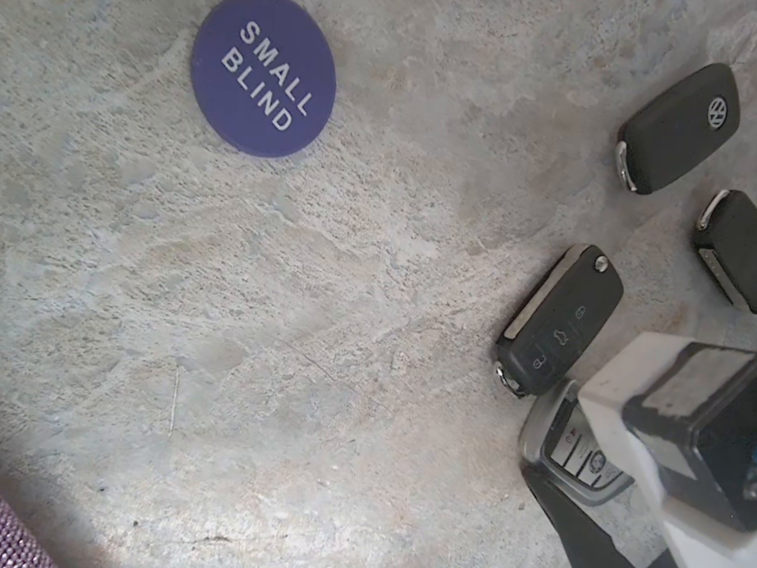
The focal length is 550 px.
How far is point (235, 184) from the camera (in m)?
0.183
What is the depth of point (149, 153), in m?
0.171
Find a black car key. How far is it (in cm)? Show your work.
Position in the image: (575, 296)
Edges: (507, 386), (608, 258)
Size in pixels = sqrt((608 - 507)^2 + (386 - 258)^2) = 163 px
Real size: about 6.7 cm
Distance = focal length * real size / size in pixels = 550 * 6.7 / 163 = 22.6 cm
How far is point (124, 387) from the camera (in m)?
0.181
